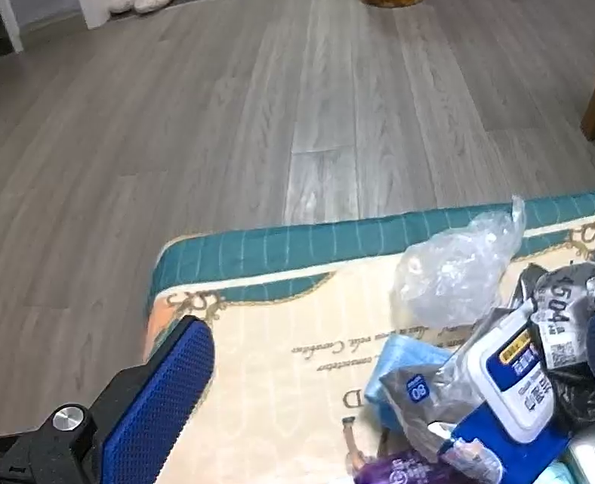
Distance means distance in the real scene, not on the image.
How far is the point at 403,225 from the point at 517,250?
9.4 centimetres

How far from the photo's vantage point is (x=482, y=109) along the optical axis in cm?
80.7

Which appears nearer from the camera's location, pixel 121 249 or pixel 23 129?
pixel 121 249

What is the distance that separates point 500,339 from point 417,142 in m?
0.606

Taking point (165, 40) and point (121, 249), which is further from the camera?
point (165, 40)

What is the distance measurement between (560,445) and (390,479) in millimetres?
94

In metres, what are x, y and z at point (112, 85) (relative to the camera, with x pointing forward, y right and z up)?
(1.157, -0.527, 0.401)

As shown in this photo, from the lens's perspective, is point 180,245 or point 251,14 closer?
point 180,245

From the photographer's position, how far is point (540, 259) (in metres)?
0.324

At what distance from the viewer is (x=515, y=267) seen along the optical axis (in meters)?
0.325

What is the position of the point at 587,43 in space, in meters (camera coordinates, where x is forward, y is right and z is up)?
(0.909, 0.703, 0.489)

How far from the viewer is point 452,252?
11.60 inches

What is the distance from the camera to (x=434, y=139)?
30.57 inches

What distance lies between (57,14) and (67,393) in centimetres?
153.2

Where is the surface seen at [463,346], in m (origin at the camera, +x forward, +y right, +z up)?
(0.226, 0.084, -0.056)

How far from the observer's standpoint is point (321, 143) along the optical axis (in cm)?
82.7

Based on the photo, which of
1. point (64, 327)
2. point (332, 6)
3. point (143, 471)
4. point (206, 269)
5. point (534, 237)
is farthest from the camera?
point (332, 6)

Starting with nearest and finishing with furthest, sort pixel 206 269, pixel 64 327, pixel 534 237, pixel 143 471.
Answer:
pixel 143 471 → pixel 534 237 → pixel 206 269 → pixel 64 327

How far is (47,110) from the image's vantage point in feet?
3.800

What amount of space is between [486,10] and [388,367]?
116.9 centimetres

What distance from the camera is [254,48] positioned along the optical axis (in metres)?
1.124

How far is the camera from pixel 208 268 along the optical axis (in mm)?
378

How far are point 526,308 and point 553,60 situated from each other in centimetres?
89.8
